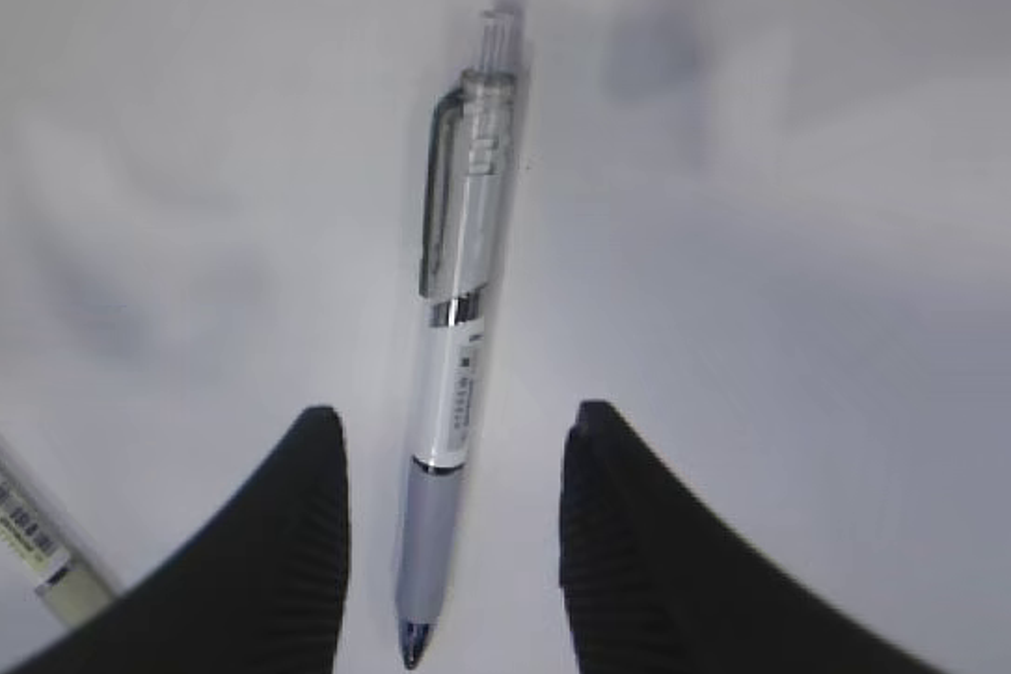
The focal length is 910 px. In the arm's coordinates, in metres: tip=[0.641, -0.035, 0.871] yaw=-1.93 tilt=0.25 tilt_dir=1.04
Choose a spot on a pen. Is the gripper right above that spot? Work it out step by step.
Pen: pixel (473, 116)
Where the gripper would land: (529, 233)
Gap right in the picture ≈ -0.012 m
Gap up in the picture ≈ 0.024 m
Picture right, in the arm's axes = (cos(yaw), sin(yaw)) = (cos(-1.93), sin(-1.93)) = (-0.352, -0.936)
Picture up, in the arm's axes = (-sin(yaw), cos(yaw)) = (0.936, -0.352)
Move = gap right × picture right + gap up × picture up = -0.012 × (-0.352, -0.936) + 0.024 × (0.936, -0.352) = (0.027, 0.003) m
New position = tip + move = (0.641, -0.035) + (0.027, 0.003) = (0.668, -0.032) m
Length of the move = √(0.027² + 0.003²) = 0.027 m
Lined up (within 0.02 m)? 0.027 ≥ 0.02, so no
